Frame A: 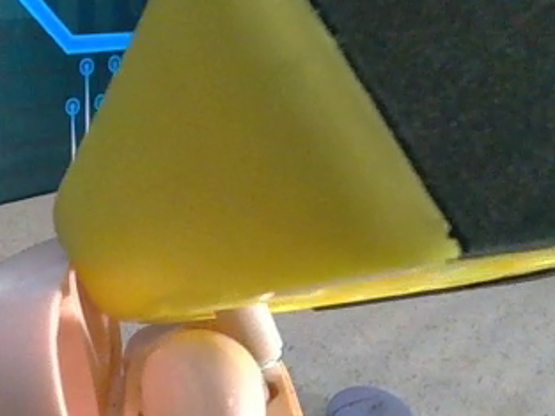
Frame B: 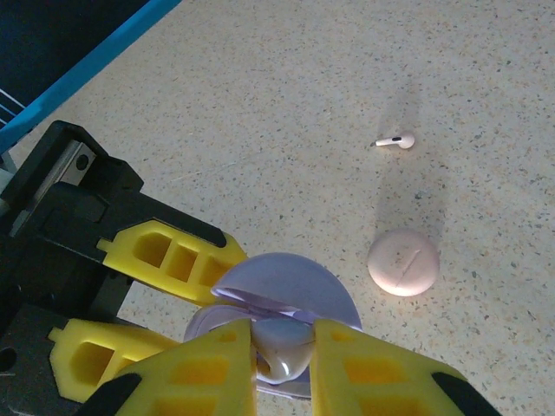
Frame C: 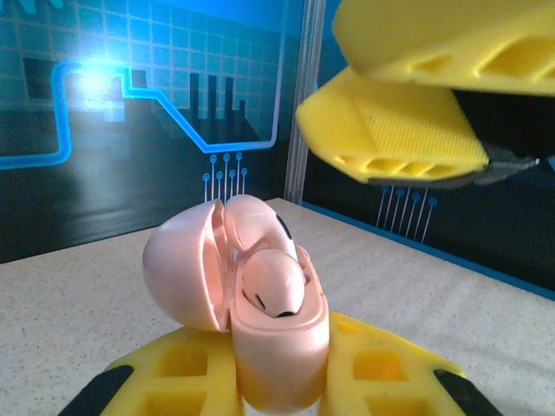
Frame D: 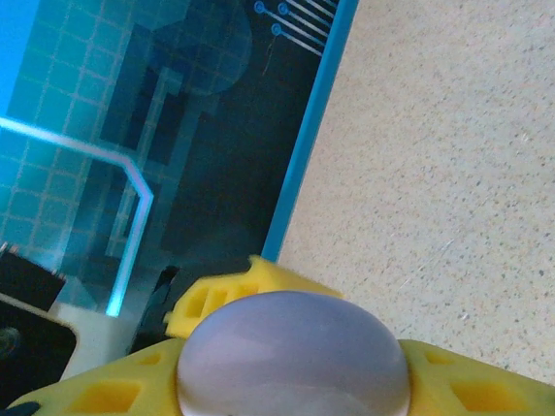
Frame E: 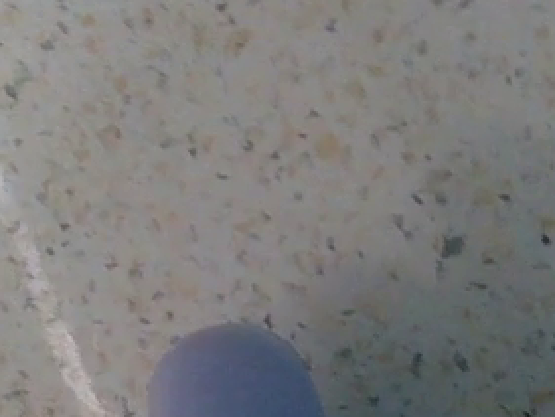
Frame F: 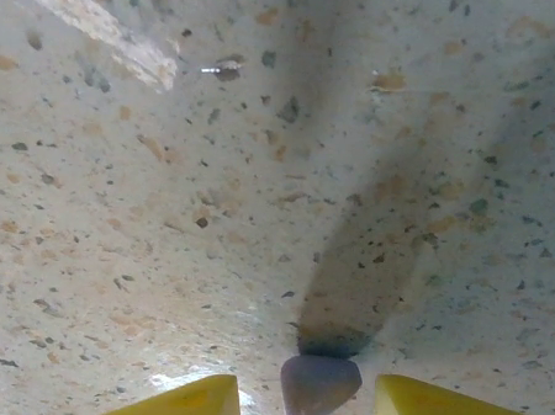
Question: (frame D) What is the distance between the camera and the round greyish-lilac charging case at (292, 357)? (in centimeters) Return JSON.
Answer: {"answer_cm": 7.3}

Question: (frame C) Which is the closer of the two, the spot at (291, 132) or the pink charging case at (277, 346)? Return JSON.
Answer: {"answer": "pink charging case at (277, 346)"}

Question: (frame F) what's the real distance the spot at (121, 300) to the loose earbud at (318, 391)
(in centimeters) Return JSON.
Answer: {"answer_cm": 4.3}

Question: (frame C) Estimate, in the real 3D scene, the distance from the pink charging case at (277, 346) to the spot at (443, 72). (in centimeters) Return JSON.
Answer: {"answer_cm": 5.8}

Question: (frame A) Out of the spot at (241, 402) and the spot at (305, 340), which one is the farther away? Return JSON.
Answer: {"answer": "spot at (305, 340)"}

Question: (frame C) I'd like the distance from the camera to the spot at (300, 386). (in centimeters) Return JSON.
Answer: {"answer_cm": 6.4}

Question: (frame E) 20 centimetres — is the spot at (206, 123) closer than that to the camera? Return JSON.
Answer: {"answer": true}

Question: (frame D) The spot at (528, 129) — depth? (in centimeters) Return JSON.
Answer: {"answer_cm": 31.0}

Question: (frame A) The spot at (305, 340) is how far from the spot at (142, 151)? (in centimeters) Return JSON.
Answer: {"answer_cm": 43.4}

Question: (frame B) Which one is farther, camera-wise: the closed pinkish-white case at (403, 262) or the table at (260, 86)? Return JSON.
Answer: {"answer": "table"}

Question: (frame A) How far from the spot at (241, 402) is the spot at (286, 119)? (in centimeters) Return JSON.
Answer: {"answer_cm": 2.8}

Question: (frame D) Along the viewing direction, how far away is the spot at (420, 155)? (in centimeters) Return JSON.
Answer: {"answer_cm": 40.8}

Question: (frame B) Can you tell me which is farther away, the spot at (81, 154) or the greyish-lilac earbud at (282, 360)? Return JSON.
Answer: {"answer": "spot at (81, 154)"}

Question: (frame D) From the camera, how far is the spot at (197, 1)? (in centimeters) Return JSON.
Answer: {"answer_cm": 59.7}

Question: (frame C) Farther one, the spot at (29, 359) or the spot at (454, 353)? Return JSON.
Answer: {"answer": "spot at (454, 353)"}

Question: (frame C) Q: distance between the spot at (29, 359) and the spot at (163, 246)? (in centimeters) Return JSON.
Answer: {"answer_cm": 38.8}

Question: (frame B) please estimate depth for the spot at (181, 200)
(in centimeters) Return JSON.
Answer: {"answer_cm": 34.4}

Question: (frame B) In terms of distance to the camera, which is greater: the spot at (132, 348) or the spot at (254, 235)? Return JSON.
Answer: {"answer": "spot at (254, 235)"}

